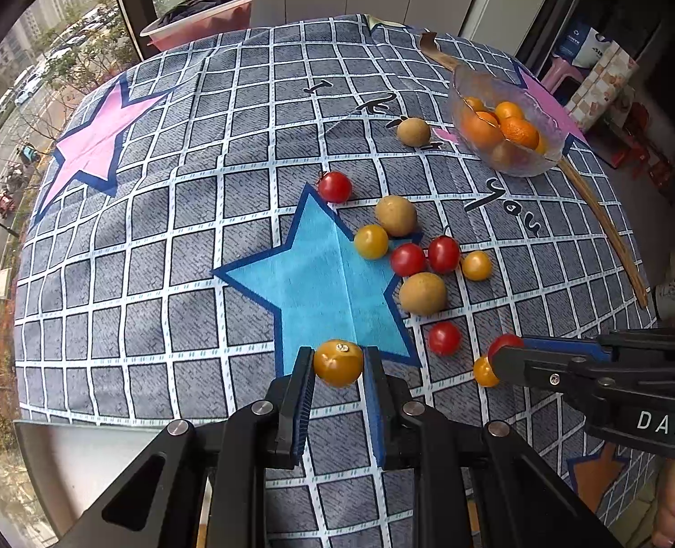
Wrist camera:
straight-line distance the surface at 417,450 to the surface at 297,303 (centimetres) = 11.7
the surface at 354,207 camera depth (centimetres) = 19.1
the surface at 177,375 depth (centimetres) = 14.7
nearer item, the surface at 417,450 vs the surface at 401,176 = surface at 417,450
